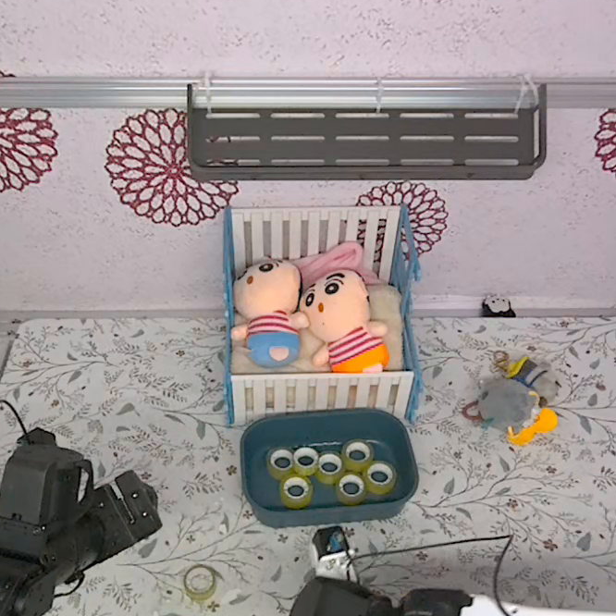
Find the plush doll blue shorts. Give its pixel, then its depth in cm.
(268, 297), 107.8 cm
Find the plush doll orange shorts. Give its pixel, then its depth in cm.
(336, 311), 104.2 cm
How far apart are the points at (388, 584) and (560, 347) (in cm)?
55.3
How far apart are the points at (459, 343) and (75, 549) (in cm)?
80.3
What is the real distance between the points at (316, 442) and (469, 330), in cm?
37.7
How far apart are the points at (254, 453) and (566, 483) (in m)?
0.47
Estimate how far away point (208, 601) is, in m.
0.91
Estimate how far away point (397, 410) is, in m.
1.08
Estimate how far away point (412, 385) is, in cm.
103.5
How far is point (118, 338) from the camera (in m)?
1.21
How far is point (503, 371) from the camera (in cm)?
114.2
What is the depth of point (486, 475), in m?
1.03
